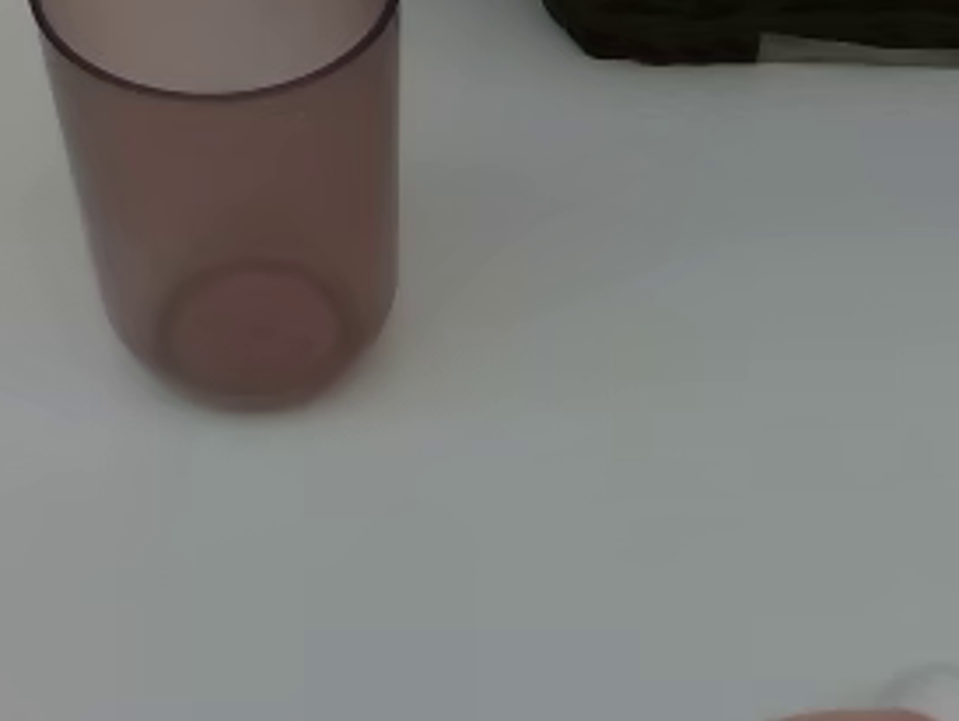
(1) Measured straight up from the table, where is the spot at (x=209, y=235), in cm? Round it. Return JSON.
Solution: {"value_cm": 6}
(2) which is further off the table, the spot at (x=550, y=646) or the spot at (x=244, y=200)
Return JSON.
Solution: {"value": "spot at (x=244, y=200)"}
